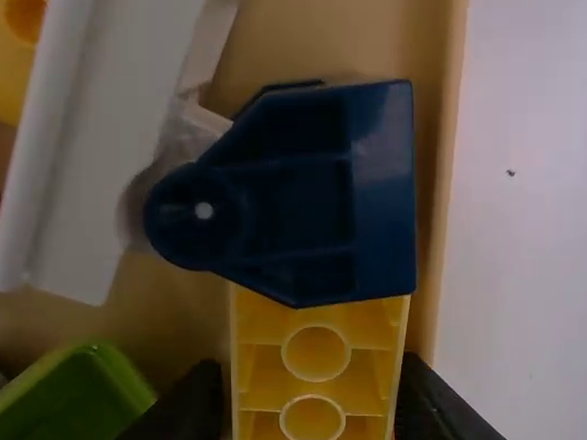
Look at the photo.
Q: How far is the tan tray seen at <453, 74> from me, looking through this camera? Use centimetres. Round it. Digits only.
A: 9
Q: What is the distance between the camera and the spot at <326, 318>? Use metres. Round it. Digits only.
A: 0.08
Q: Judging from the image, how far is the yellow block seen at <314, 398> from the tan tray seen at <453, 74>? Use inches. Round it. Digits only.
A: 3
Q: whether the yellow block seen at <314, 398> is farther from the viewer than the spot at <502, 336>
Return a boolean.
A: false
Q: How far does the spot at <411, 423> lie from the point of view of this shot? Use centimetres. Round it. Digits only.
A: 8
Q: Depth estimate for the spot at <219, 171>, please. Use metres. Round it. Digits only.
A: 0.06
